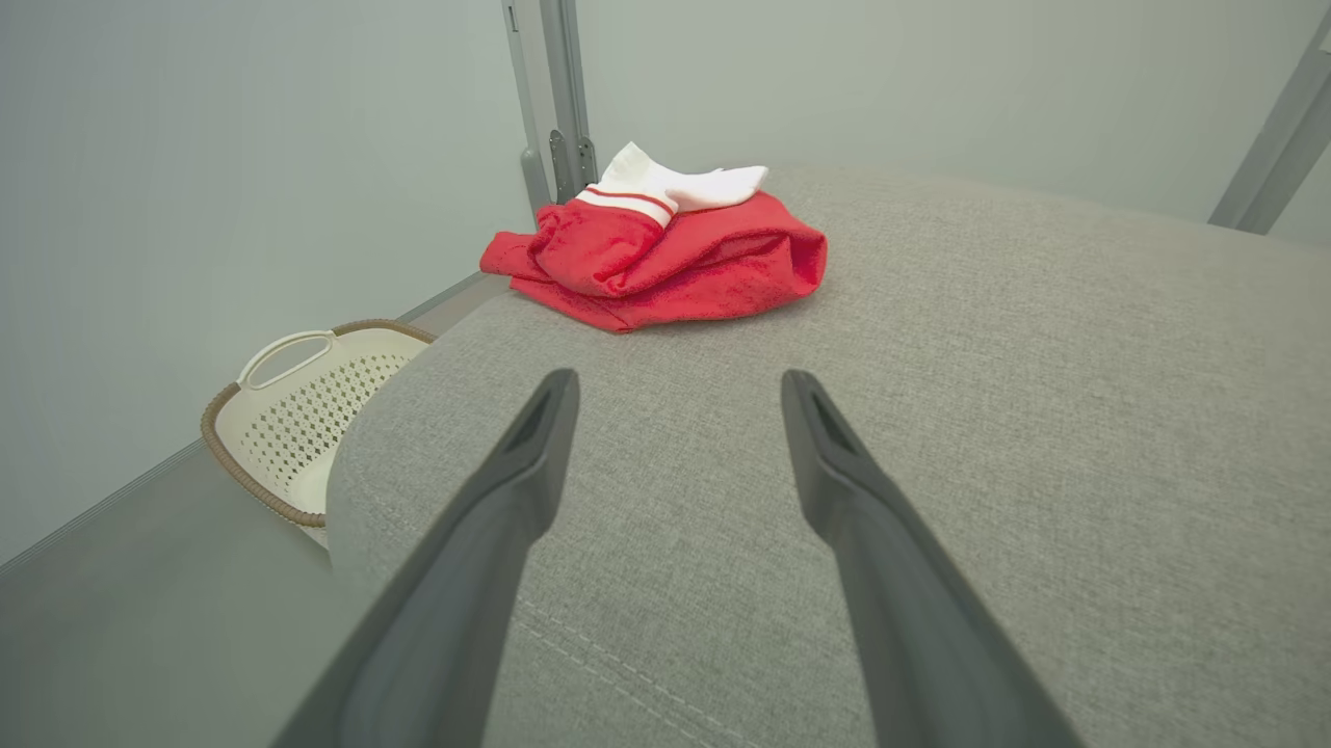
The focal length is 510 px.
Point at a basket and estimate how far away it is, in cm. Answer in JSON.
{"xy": [303, 405], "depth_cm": 55.0}
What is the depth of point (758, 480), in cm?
19.2
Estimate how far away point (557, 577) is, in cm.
18.1
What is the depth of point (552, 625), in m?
0.176
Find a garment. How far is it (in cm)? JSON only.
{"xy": [676, 261], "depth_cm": 24.9}
